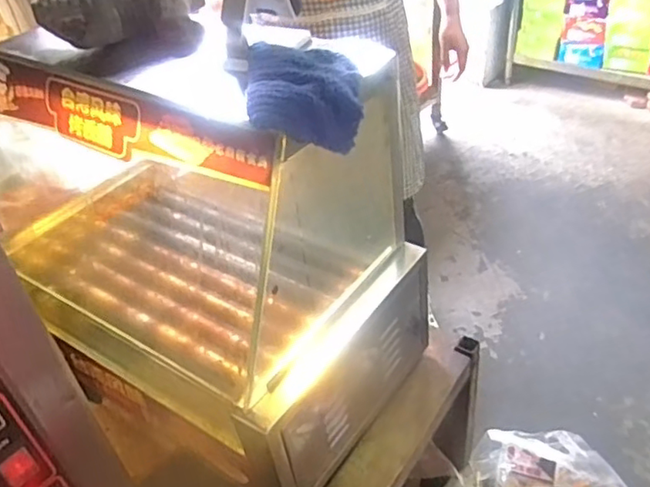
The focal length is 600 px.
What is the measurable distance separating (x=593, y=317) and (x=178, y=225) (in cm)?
142.0

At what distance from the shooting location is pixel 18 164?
0.90 metres

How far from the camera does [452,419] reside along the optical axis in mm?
1070

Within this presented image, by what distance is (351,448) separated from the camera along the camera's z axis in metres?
0.80

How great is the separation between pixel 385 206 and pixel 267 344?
9.07 inches

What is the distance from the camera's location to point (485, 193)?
240.9cm

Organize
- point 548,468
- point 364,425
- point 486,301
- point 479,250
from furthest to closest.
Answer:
1. point 479,250
2. point 486,301
3. point 548,468
4. point 364,425

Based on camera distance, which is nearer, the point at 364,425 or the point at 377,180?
the point at 377,180

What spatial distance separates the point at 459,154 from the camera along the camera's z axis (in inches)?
102.97

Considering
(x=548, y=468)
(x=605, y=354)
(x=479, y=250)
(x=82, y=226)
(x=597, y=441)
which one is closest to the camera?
(x=82, y=226)

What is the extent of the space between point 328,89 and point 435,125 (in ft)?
7.53

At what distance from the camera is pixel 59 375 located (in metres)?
0.48

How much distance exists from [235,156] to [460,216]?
184.9 cm

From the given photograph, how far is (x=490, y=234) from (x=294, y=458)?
67.24 inches

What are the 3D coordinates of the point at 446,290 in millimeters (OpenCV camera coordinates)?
(413, 161, 2026)

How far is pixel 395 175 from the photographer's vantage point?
732 millimetres

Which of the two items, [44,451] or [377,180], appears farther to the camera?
[377,180]

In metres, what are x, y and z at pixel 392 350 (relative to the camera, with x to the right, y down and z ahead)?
(0.091, 0.143, 0.801)

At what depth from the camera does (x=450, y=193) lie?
2.41m

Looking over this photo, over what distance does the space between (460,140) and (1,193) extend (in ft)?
7.04

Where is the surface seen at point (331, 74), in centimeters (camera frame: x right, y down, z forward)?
(0.7, -16.1, 57.6)

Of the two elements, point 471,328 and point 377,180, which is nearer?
point 377,180

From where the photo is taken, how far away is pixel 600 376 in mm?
1700
